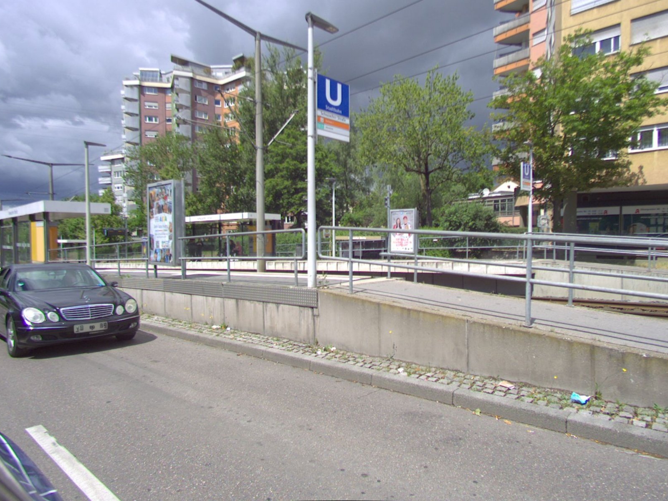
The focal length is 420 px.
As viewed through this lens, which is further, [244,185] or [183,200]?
[244,185]

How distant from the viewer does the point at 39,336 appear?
6.70m

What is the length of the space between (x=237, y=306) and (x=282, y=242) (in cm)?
3131

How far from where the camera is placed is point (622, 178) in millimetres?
21797

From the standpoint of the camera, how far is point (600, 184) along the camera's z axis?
1996 centimetres

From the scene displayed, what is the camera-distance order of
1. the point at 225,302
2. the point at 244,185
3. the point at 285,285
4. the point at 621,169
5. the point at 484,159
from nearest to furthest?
the point at 285,285 < the point at 225,302 < the point at 621,169 < the point at 484,159 < the point at 244,185

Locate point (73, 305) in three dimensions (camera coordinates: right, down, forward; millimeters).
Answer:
(-4371, 899, 7116)

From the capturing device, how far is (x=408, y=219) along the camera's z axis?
1783cm

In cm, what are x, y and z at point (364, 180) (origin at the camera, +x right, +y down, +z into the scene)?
(445, -989, 6049)

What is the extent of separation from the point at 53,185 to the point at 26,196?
7.20 ft

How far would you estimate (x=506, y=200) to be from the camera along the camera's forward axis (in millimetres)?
55708

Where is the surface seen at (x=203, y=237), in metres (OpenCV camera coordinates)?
(-2.55, -0.25, 8.25)

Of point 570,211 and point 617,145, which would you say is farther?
point 570,211

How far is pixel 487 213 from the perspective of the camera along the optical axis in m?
25.1

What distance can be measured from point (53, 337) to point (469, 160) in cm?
2779

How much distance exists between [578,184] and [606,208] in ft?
24.3

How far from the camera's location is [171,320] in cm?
910

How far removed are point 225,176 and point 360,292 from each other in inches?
1745

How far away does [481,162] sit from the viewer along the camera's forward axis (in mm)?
30305

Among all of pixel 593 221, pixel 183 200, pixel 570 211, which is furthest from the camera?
pixel 593 221

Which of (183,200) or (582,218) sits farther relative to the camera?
(582,218)

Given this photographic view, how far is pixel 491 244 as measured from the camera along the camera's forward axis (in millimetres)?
25638

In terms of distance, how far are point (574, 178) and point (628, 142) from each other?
8.69 ft
